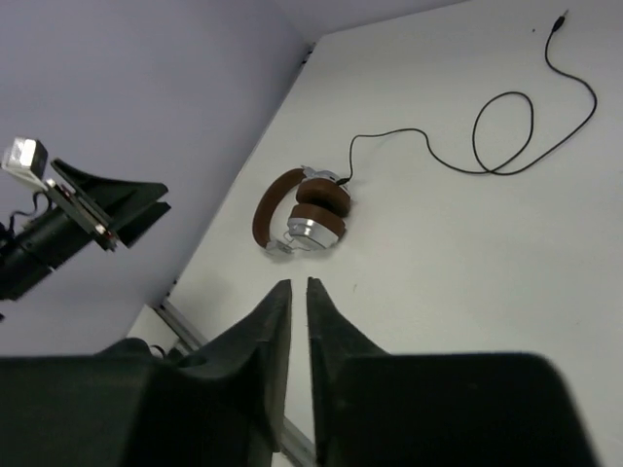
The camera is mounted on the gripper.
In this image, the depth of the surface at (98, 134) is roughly 71.0 cm.
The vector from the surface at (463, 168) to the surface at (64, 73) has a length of 67.5 cm.
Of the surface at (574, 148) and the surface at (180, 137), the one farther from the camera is the surface at (180, 137).
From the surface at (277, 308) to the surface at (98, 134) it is 74.7 cm.
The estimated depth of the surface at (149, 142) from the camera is 76.8 cm.
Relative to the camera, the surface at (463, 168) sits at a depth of 48.1 cm.
